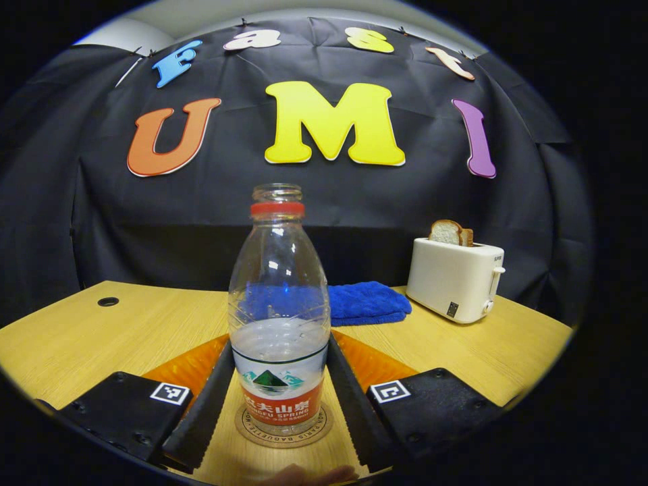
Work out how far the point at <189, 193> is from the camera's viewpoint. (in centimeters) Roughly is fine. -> Depth: 41 centimeters.
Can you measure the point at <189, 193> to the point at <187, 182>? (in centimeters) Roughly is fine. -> It's about 3 centimeters.
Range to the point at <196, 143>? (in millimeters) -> I'd say 413 millimeters.
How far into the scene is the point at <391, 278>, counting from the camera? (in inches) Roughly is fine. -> I'd estimate 20 inches.
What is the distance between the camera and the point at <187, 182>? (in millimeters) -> The point at <187, 182> sits about 412 millimeters away.
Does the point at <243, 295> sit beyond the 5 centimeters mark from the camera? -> yes
